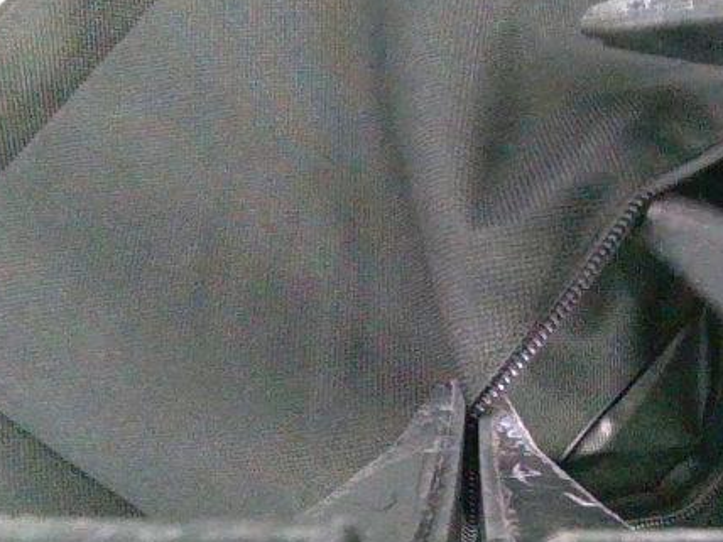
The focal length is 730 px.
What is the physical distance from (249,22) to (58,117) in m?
0.053

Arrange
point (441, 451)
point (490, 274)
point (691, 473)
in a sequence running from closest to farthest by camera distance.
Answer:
point (441, 451), point (490, 274), point (691, 473)

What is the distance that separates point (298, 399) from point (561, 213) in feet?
0.253

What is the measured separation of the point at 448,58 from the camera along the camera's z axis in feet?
0.579

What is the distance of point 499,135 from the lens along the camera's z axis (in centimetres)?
17.1

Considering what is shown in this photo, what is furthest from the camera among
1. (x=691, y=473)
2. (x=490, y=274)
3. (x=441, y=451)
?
(x=691, y=473)

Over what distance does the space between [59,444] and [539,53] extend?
0.505 ft

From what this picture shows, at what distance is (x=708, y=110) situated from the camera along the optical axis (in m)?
0.176

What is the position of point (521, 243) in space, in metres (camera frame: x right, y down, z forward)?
(0.036, -0.006, 0.161)

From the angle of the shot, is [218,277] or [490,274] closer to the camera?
[490,274]

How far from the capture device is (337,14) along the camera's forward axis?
190 millimetres

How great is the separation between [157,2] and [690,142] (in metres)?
0.138

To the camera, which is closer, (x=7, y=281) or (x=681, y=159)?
(x=681, y=159)

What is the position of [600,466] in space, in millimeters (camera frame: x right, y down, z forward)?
(64, 53, 185)

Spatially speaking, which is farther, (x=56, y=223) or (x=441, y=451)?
(x=56, y=223)

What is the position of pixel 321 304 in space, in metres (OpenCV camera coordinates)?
(-0.009, 0.008, 0.180)

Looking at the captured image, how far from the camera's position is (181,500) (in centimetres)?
18.8

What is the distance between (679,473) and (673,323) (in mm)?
41

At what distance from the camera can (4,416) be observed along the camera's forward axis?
0.199m

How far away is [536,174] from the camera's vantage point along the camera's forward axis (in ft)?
0.549

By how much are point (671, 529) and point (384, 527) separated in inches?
5.30

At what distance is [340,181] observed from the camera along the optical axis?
18.3 cm

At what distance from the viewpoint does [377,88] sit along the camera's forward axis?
183mm
